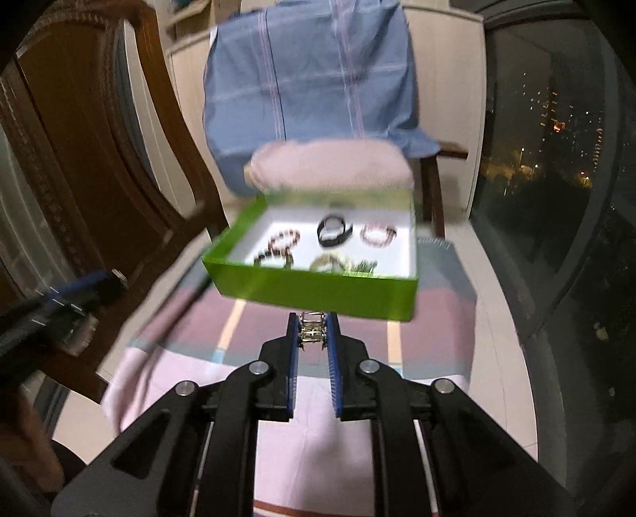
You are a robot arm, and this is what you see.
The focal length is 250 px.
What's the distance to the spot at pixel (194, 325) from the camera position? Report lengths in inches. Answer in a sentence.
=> The spot at pixel (194, 325) appears at a camera distance of 12.1 in.
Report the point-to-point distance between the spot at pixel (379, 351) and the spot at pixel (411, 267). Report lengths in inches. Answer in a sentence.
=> Taking depth into account, the spot at pixel (379, 351) and the spot at pixel (411, 267) are 4.9 in apart.
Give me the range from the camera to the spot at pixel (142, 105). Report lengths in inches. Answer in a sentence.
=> The range from the camera to the spot at pixel (142, 105) is 31.9 in.
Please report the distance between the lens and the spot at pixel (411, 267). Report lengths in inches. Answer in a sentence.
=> From where the picture was taken, the spot at pixel (411, 267) is about 12.2 in away.
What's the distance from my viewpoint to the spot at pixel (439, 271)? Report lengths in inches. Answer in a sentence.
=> In this image, the depth of the spot at pixel (439, 271) is roughly 12.5 in.
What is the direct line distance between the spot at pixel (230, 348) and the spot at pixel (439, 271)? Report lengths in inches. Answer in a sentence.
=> The distance separating the spot at pixel (230, 348) and the spot at pixel (439, 271) is roughly 11.8 in.
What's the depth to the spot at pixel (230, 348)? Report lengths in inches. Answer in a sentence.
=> The scene depth at the spot at pixel (230, 348) is 10.8 in.
